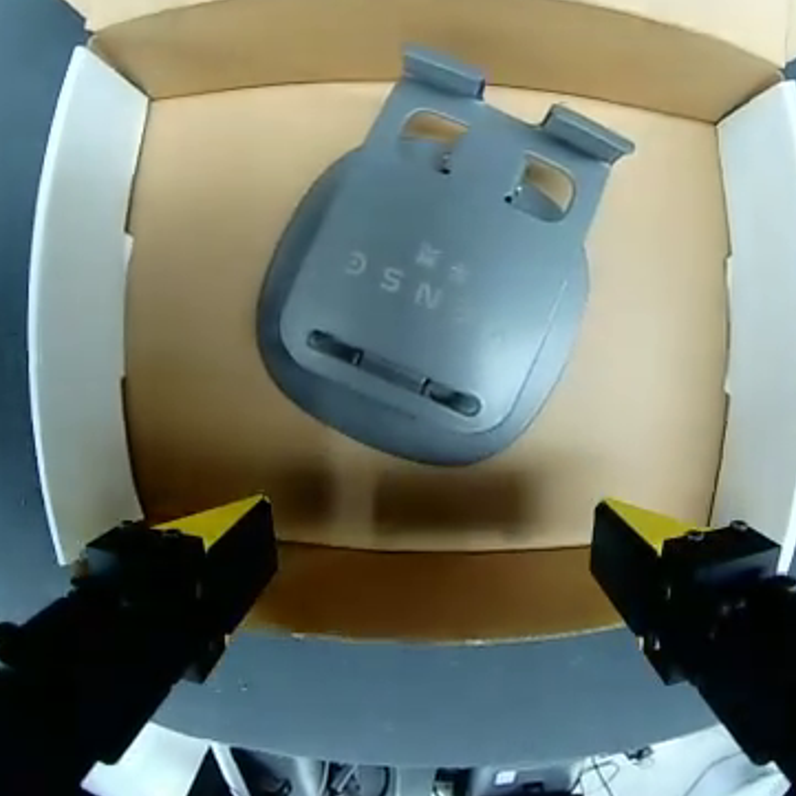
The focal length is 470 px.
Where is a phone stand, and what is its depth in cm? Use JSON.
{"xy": [422, 296], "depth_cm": 10.0}
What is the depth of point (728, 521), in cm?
11.5
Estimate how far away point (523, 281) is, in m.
0.101
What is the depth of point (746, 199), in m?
0.110
